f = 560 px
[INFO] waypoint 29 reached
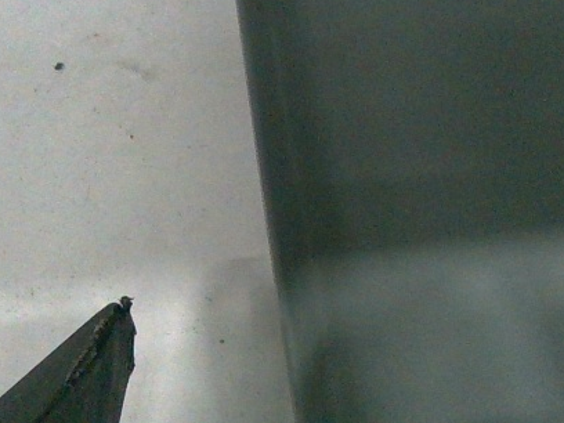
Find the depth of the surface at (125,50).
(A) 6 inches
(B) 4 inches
(A)
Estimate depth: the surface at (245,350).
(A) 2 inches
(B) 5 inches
(B)
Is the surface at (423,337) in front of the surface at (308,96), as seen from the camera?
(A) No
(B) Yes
(B)
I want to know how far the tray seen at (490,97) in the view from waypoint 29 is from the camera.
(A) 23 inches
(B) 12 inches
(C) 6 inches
(C)
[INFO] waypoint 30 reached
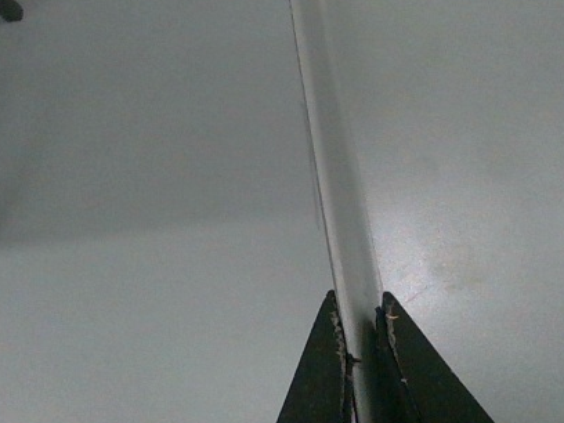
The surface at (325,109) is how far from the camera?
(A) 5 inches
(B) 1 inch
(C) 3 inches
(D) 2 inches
(A)
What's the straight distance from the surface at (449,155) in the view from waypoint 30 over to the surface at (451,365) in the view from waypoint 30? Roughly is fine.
2 inches
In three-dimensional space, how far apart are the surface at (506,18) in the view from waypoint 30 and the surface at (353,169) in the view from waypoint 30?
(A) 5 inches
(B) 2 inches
(B)
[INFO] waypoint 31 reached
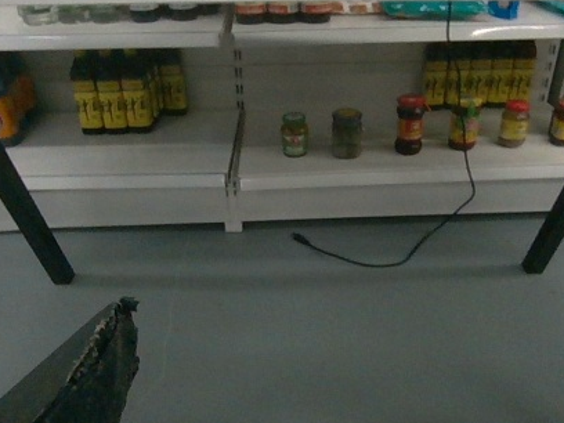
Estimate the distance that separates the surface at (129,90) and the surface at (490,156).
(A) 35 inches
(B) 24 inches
(A)
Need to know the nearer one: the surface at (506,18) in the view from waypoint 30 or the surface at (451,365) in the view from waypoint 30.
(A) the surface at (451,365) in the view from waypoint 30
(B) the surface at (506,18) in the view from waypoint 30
(A)
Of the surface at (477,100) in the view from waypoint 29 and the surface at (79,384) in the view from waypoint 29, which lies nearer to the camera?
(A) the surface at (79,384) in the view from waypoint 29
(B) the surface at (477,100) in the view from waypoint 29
(A)
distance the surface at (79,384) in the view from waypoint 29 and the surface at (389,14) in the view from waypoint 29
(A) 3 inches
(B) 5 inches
(B)
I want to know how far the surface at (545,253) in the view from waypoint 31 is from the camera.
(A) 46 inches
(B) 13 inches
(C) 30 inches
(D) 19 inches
(A)
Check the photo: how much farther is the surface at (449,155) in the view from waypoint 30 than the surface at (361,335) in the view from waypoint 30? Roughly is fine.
1 inch
